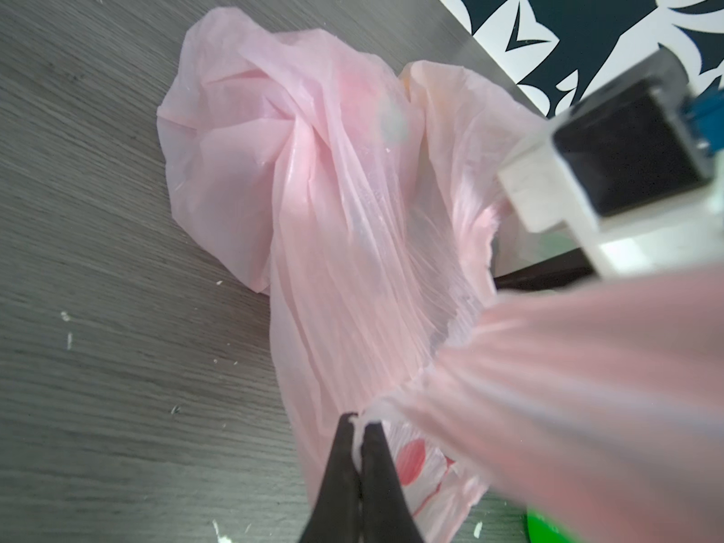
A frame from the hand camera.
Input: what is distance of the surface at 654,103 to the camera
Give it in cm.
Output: roughly 7.7 centimeters
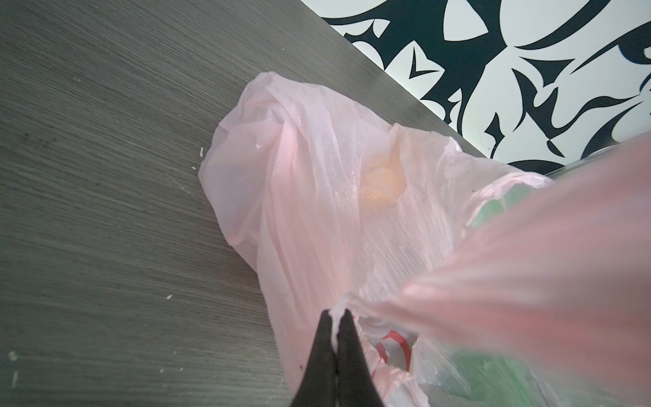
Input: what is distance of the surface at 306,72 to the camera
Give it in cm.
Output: roughly 36.4 centimeters
